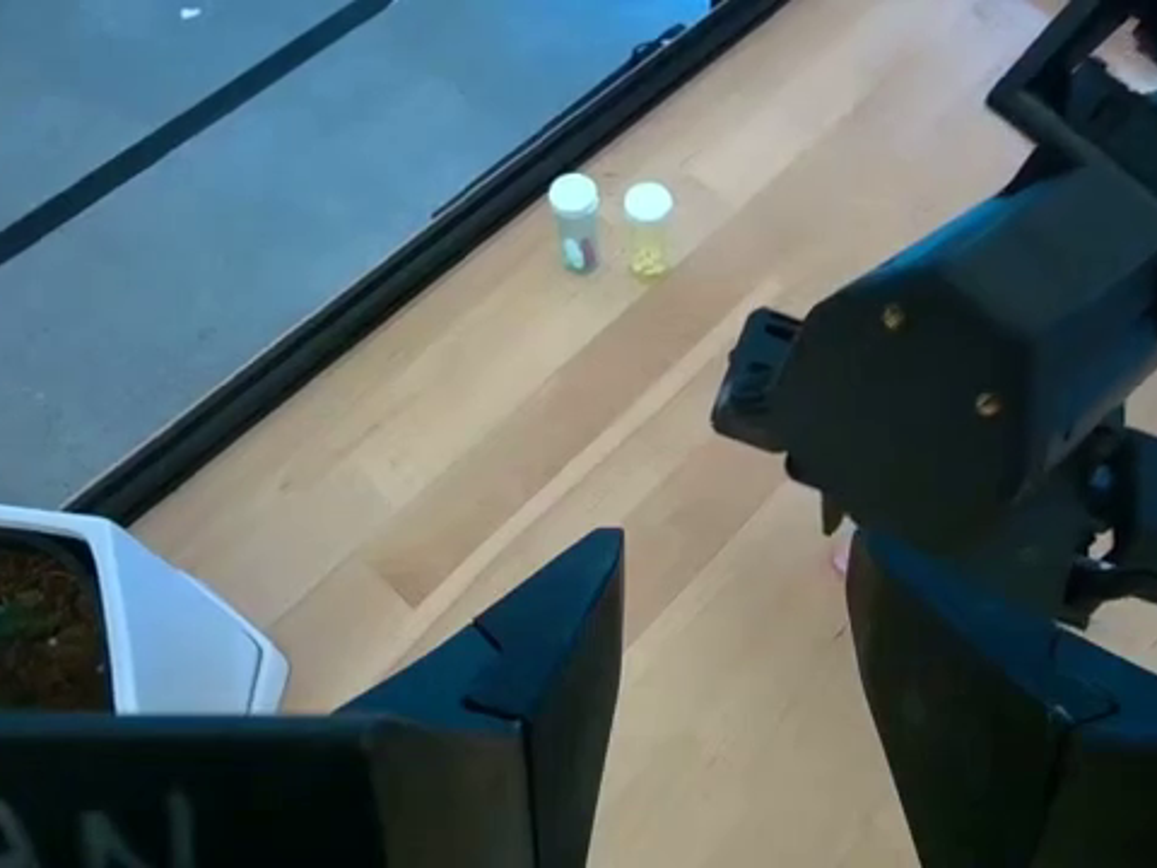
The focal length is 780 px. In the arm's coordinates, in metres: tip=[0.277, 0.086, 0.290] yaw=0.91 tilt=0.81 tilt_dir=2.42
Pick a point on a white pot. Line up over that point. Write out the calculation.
White pot: at (116, 640)
Going straight down, the gripper lands at: (654, 754)
Gap right in the image ≈ -0.187 m
Gap up in the image ≈ 0.024 m
Image right, in the arm's axes = (cos(yaw), sin(yaw)) = (cos(0.91), sin(0.91)) = (0.614, 0.790)
Image up, in the arm's axes = (-sin(yaw), cos(yaw)) = (-0.790, 0.614)
Move = gap right × image right + gap up × image up = -0.187 × (0.614, 0.790) + 0.024 × (-0.790, 0.614) = (-0.134, -0.133) m
Goal = tip + move = (0.277, 0.086) + (-0.134, -0.133) = (0.143, -0.047) m
Distance to move = √((-0.134)² + (-0.133)²) = 0.189 m
Lined up to begin with (within 0.02 m)? 0.189 ≥ 0.02, so no
